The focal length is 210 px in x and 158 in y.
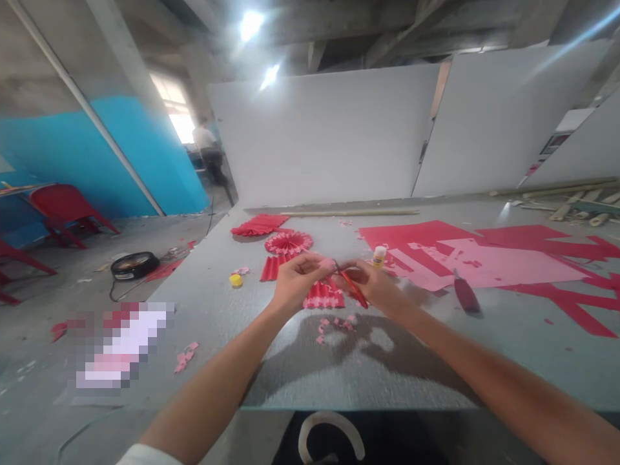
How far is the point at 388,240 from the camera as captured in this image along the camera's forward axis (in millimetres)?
654

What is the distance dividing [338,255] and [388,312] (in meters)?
0.301

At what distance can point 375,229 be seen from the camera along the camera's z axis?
28.87 inches

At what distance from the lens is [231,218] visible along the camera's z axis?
904 mm

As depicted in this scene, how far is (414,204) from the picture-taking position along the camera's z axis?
0.950m

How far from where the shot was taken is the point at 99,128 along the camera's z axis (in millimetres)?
2407

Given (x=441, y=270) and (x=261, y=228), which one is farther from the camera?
(x=261, y=228)

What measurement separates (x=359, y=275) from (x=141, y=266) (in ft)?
7.606

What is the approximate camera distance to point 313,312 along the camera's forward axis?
40.5 cm

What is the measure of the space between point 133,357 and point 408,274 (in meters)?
0.608

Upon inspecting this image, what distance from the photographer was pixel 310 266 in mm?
366

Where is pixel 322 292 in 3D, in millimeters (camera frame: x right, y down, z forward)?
(27, 174, 452)

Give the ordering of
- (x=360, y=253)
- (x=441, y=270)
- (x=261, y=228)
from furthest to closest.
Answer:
(x=261, y=228) → (x=360, y=253) → (x=441, y=270)

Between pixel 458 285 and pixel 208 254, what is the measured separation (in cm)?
67.0

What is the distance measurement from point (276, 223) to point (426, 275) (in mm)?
539

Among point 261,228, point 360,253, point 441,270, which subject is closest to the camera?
point 441,270

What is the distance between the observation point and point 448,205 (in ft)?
3.020

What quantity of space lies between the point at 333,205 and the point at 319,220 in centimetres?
21.6

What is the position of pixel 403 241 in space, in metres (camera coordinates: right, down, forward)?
(0.285, 0.038, 0.648)

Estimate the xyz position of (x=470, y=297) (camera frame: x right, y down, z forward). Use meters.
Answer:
(0.314, 0.171, 0.423)

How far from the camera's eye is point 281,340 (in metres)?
0.358

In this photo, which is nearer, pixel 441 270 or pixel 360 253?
pixel 441 270

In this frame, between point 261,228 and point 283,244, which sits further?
point 261,228
